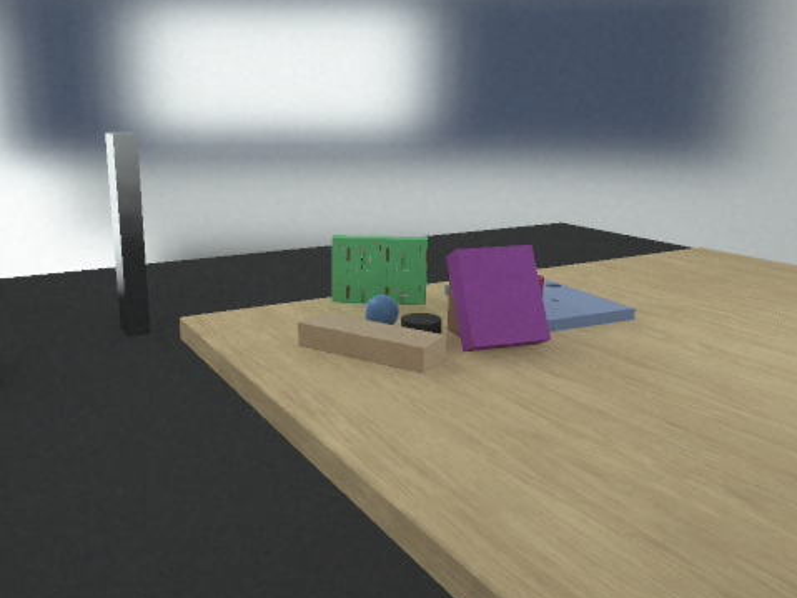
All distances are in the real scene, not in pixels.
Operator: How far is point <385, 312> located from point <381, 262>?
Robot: 13 centimetres
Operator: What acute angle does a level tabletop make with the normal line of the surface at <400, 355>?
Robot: 0 degrees
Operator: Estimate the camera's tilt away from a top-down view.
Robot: 75 degrees
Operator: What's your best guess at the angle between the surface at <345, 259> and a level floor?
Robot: 90 degrees
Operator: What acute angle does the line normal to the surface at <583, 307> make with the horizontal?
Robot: 89 degrees
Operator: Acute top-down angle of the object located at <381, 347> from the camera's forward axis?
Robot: 61 degrees
